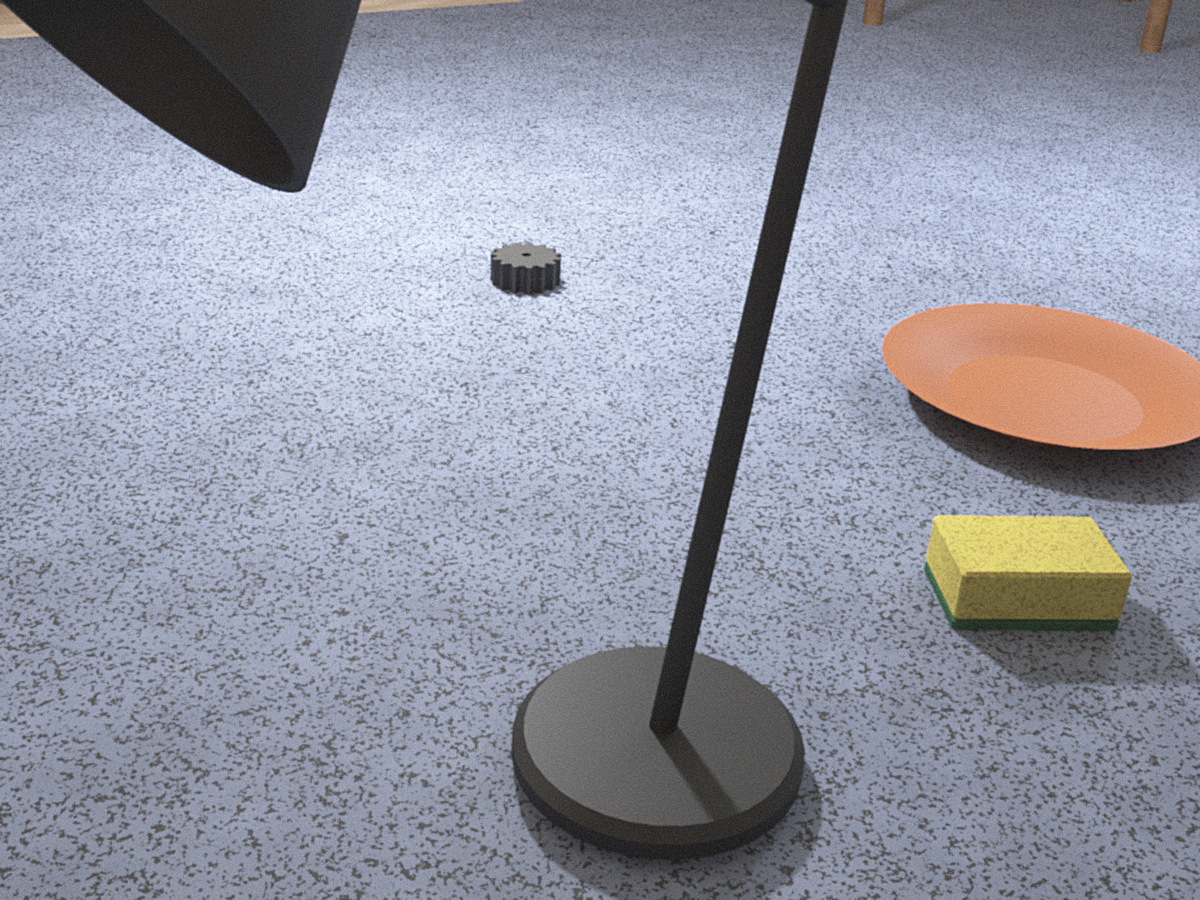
How far away does the plate @ column 1048, row 375 sit from the point where this was shot? Approx. 94.9 cm
Let me check the distance from the surface at column 773, row 125 to the sponge @ column 1026, row 573. Approx. 90.5 cm
Which is at a greater distance from the camera, the gear @ column 525, row 268 or the surface at column 415, row 876? The gear @ column 525, row 268
am i right that the surface at column 1063, row 555 is further from camera than the surface at column 1093, row 340
(Y/N) N
